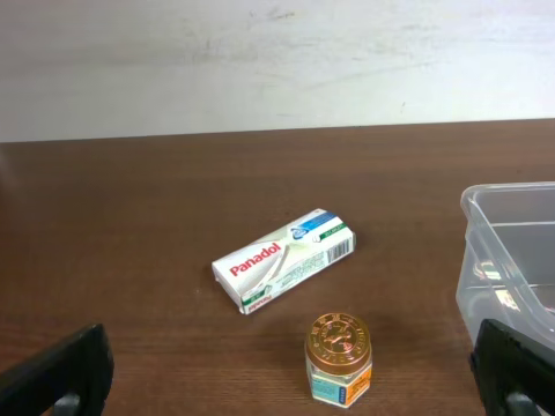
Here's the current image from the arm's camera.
> Is the jar near (337, 339) positioned to the left or right of the gripper in this frame?
right
> How far is it from the fingertips to the yellow label near (360, 385) (meters)? Just the number.
0.162
> Along the gripper's forward direction, how far do the fingertips have left to the jar near (337, 339) (meters)? Just the number.
0.097
